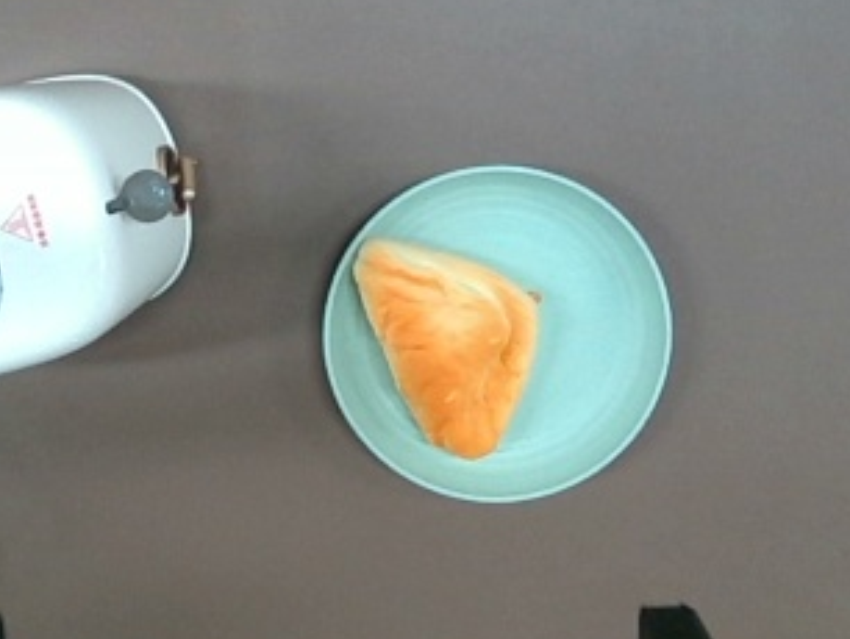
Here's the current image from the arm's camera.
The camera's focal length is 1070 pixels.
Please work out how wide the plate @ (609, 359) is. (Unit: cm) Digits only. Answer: 20.4
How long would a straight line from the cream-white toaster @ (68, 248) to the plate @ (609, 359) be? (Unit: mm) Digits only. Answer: 321
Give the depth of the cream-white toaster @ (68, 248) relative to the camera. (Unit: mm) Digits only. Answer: 475
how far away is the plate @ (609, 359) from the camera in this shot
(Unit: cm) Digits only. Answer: 63.3
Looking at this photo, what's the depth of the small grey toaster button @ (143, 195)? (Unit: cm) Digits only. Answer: 49.0
